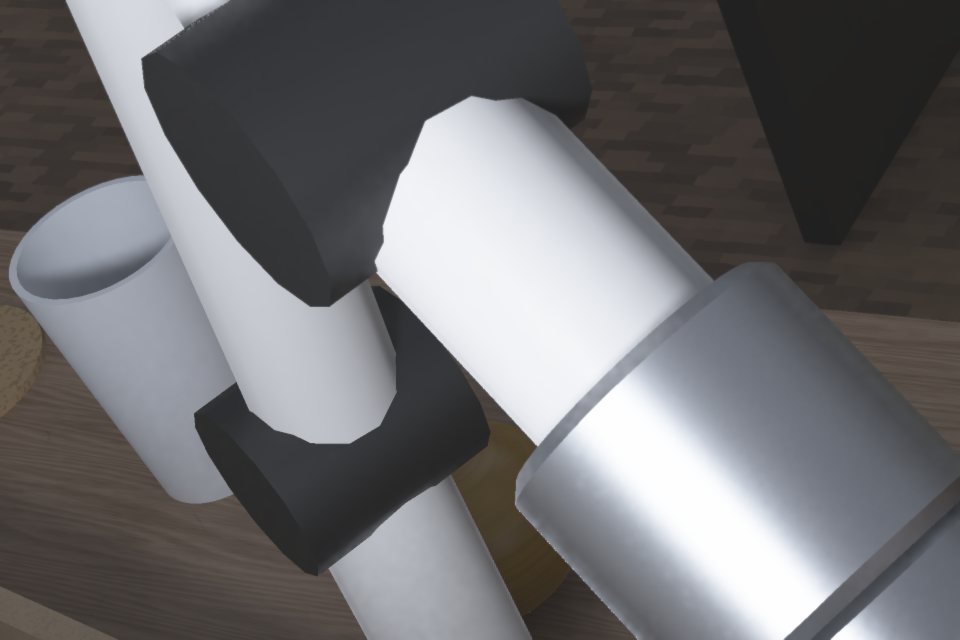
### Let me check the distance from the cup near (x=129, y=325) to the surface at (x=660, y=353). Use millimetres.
538 mm

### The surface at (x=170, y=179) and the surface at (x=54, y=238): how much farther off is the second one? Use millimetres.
360 mm

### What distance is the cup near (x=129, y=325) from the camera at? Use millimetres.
971 mm

